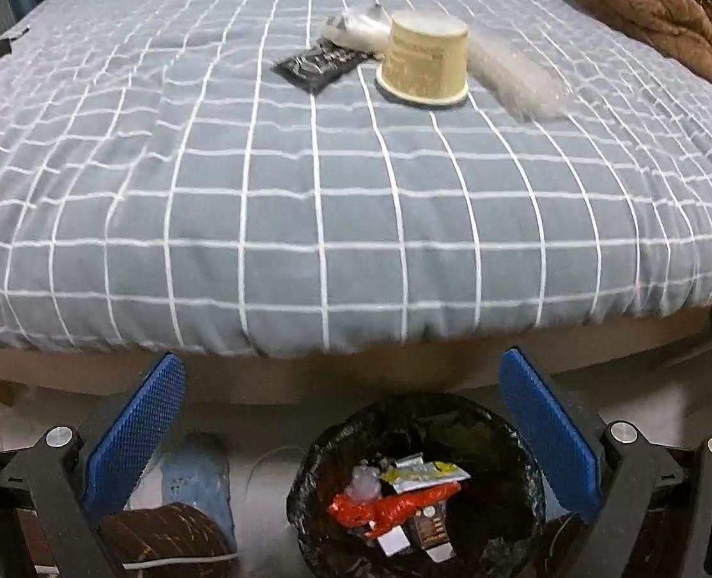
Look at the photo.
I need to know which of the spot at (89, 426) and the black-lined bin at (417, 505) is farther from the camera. The black-lined bin at (417, 505)
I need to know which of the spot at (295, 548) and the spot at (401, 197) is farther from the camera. The spot at (295, 548)
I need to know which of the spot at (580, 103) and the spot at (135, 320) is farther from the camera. The spot at (580, 103)
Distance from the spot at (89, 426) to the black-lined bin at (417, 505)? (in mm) ~505 mm
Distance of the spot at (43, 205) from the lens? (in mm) ~223 mm
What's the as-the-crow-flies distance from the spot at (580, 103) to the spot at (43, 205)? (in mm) ~509 mm
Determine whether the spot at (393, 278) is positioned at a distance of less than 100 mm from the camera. No
